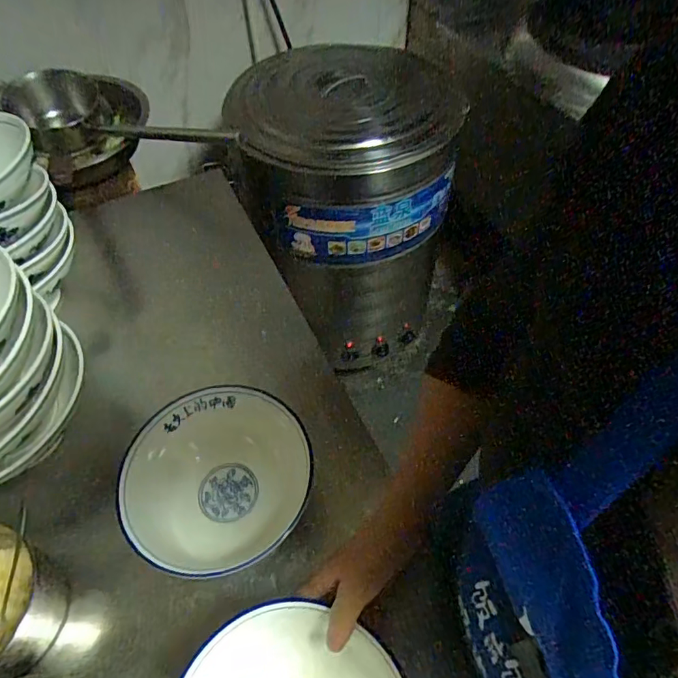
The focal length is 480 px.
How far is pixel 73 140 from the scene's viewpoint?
934 millimetres

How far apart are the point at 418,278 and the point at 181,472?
0.895 m

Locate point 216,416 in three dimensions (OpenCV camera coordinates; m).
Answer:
(-0.144, 0.091, 0.562)

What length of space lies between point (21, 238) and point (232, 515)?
440 mm

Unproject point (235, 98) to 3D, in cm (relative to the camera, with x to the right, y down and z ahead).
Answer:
(-20.5, -47.4, 94.4)

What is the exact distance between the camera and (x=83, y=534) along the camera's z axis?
65.6 cm

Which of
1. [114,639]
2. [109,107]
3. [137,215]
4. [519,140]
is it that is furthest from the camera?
[519,140]

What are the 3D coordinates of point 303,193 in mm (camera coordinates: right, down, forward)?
(-70, -286, 940)

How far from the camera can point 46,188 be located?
653 millimetres

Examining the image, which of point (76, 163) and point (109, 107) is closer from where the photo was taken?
point (76, 163)

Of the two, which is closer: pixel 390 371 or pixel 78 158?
pixel 78 158

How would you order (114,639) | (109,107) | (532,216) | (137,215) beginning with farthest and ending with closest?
(532,216), (109,107), (137,215), (114,639)

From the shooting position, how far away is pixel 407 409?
146.3cm

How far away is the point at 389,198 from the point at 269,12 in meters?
0.499

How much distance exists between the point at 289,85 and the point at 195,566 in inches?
33.07

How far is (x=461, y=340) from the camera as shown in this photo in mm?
1596

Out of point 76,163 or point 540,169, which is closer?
point 76,163

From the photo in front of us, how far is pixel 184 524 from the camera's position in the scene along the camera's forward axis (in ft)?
1.697

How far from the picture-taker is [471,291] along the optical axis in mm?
1519

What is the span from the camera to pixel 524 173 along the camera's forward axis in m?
1.272

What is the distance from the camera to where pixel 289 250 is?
1.058 metres

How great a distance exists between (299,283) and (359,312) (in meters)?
0.207

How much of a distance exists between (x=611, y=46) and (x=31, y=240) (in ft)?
3.434
